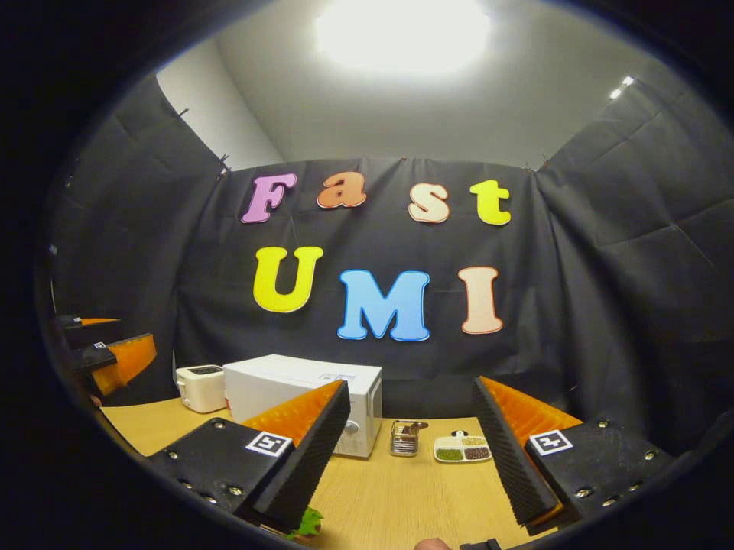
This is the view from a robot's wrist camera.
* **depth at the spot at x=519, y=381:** 732 mm
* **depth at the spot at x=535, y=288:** 828 mm
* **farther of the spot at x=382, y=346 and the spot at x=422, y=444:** the spot at x=382, y=346
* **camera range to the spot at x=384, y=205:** 1062 mm
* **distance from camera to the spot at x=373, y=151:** 2667 mm
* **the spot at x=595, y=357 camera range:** 526 mm
